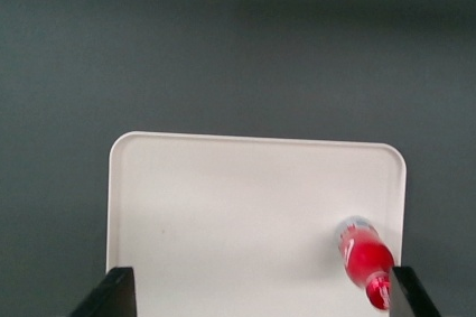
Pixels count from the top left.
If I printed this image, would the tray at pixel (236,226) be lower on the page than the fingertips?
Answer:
No.
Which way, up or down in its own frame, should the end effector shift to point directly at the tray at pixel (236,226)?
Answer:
Move down.
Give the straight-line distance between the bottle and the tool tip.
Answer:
I'd put it at 28.5 cm.
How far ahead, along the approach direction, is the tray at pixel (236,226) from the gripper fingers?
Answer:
The tray: 37.8 cm.
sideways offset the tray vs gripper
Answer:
Close to 5.3 cm to the left.
